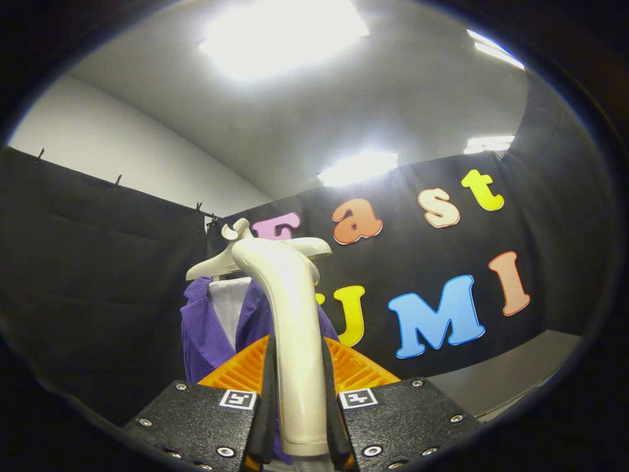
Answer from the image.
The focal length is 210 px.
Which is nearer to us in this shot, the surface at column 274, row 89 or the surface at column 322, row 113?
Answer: surface at column 274, row 89
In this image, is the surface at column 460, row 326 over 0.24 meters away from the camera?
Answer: yes
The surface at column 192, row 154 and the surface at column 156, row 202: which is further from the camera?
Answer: surface at column 192, row 154
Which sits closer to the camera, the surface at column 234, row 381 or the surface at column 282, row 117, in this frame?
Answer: surface at column 234, row 381
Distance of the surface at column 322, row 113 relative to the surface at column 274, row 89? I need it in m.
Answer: 0.6
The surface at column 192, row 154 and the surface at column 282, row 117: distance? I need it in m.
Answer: 1.1
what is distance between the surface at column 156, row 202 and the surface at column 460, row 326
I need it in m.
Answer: 1.6
